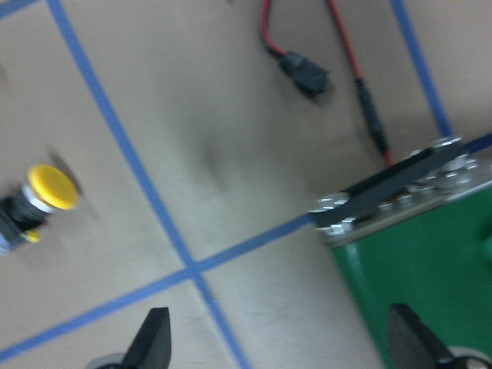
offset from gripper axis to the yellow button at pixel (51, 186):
left: 6.2 inches, then up: 1.8 inches
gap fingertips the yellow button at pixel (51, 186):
7.7 inches
